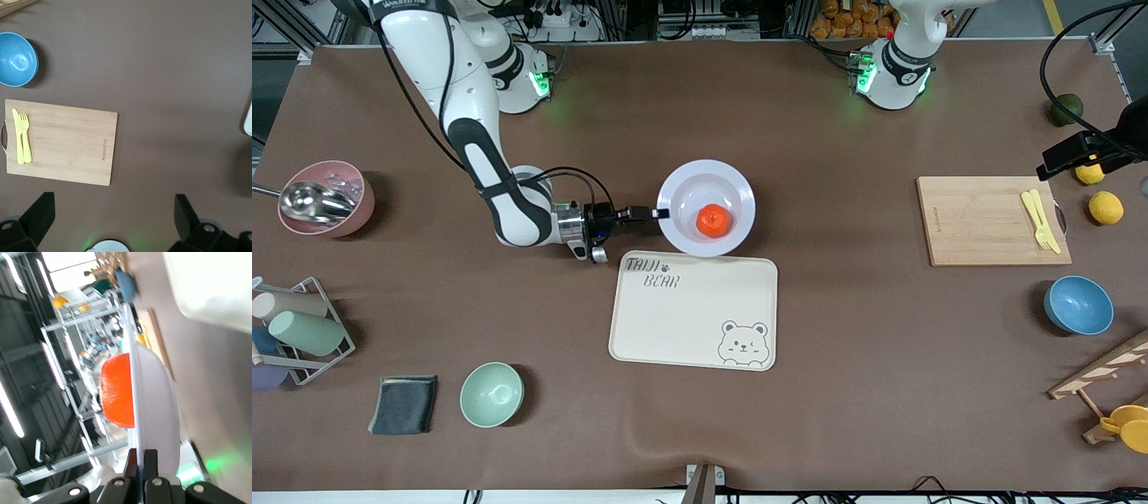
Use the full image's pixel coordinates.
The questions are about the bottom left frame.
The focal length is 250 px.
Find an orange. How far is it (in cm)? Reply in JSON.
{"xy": [117, 389], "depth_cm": 21.0}
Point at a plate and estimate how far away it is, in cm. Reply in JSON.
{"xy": [158, 407], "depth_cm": 16.2}
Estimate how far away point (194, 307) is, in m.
0.345
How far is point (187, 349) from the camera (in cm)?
48.8
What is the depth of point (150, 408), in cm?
16.0
